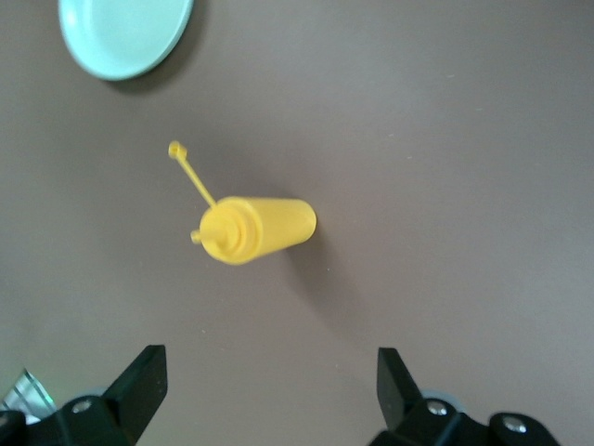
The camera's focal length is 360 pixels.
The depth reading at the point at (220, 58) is 41 cm.
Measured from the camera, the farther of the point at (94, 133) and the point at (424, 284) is the point at (94, 133).
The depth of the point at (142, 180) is 45 cm.
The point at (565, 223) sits 30 cm from the camera.
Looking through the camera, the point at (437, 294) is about 34 cm away.
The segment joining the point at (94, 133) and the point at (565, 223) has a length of 54 cm.
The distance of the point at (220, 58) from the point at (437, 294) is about 34 cm.
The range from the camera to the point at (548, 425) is 31 cm.
